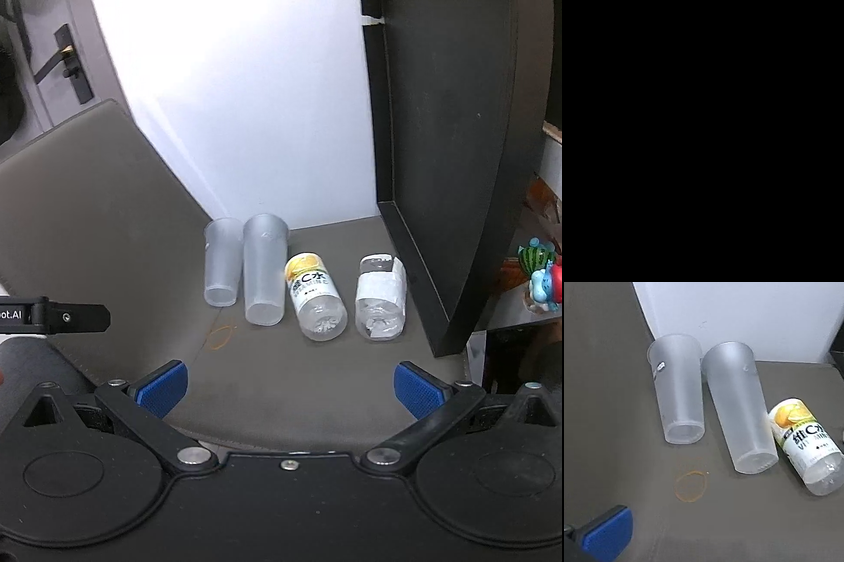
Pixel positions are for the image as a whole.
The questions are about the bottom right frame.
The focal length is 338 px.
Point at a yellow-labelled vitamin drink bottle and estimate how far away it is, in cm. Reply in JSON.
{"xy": [806, 446], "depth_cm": 40.6}
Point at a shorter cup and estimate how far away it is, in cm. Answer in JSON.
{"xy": [676, 390], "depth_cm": 44.1}
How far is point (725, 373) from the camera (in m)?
0.468
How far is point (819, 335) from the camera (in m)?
0.596
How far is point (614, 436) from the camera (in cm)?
35.7
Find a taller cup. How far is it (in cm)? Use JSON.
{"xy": [740, 407], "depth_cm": 44.2}
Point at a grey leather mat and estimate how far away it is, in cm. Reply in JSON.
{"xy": [746, 547], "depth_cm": 35.9}
